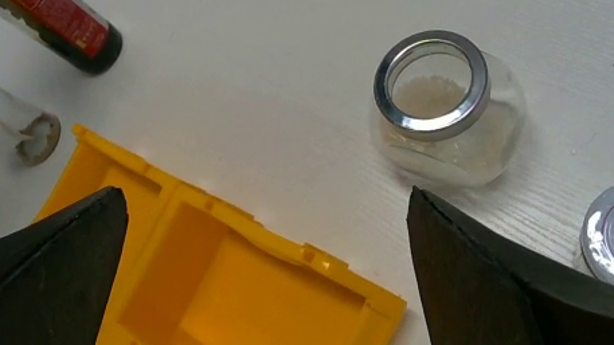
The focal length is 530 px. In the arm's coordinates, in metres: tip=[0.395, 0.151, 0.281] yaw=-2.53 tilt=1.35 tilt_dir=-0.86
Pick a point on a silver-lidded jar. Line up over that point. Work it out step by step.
Silver-lidded jar: at (448, 104)
Where the gripper would land: (431, 309)
Error right in the image ≈ 0.039 m
Error up in the image ≈ 0.102 m
Image right, in the arm's axes = (cos(yaw), sin(yaw)) = (cos(-2.53), sin(-2.53)) = (-0.819, -0.574)
Image up, in the arm's axes = (-sin(yaw), cos(yaw)) = (0.574, -0.819)
Move = error right × image right + error up × image up = 0.039 × (-0.819, -0.574) + 0.102 × (0.574, -0.819) = (0.027, -0.106) m
Target = tip + move = (0.395, 0.151) + (0.027, -0.106) = (0.422, 0.045) m
Length of the move = √(0.027² + (-0.106)²) = 0.109 m
Lined up before moving (within 0.02 m)? 0.109 ≥ 0.02, so no
